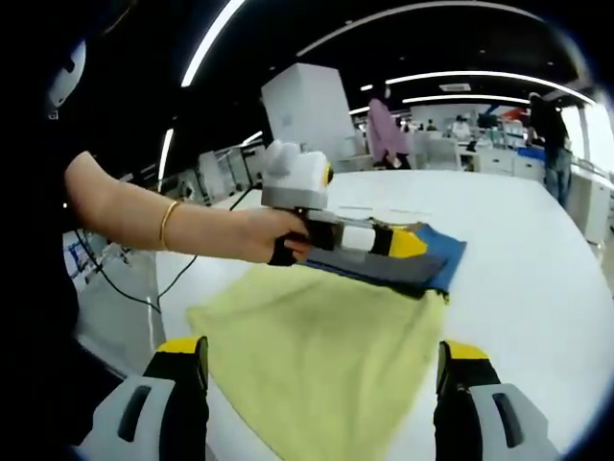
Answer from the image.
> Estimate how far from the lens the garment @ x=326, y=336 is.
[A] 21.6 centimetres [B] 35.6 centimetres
[A] 21.6 centimetres
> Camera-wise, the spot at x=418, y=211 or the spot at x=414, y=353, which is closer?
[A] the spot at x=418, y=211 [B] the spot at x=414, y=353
[B] the spot at x=414, y=353
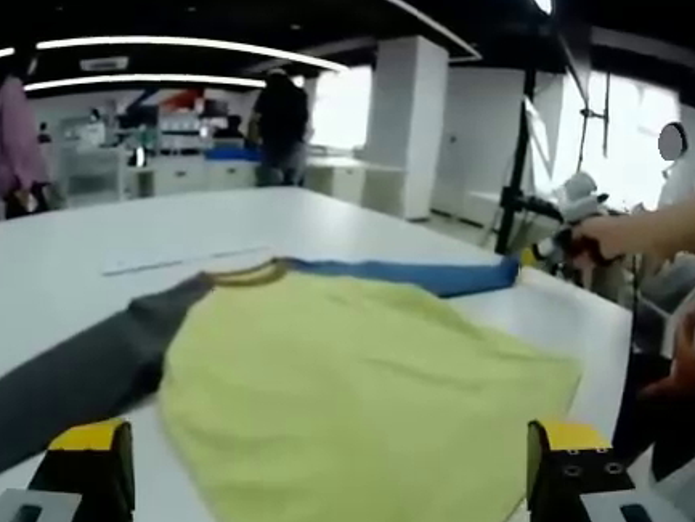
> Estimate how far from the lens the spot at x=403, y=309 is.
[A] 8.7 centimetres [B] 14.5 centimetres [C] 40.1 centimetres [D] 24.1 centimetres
[C] 40.1 centimetres
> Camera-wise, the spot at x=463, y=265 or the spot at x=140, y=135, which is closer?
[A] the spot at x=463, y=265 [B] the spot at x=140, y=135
[A] the spot at x=463, y=265
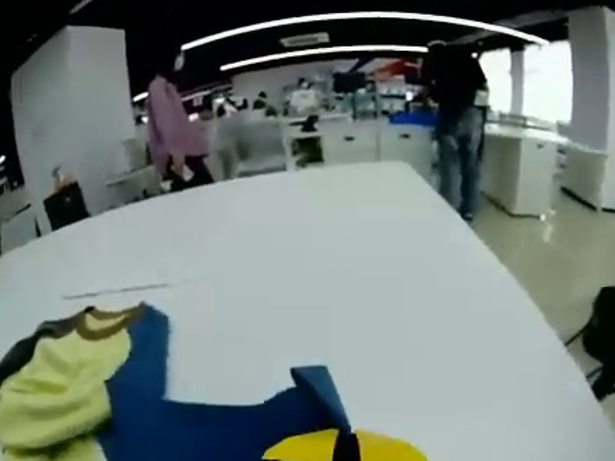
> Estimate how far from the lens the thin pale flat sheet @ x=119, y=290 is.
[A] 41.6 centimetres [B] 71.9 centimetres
[A] 41.6 centimetres
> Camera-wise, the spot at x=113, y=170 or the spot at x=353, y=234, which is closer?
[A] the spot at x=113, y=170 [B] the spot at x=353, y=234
[B] the spot at x=353, y=234
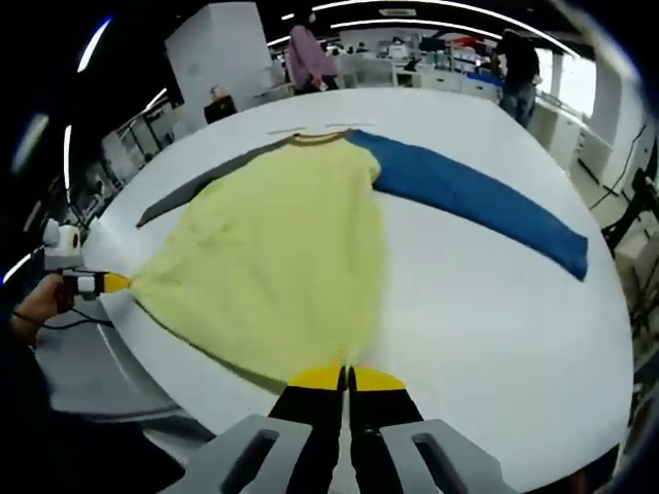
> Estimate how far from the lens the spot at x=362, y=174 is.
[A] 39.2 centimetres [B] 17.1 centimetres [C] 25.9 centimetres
[C] 25.9 centimetres
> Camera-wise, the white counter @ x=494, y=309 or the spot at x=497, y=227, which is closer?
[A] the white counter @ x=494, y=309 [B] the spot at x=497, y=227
[A] the white counter @ x=494, y=309
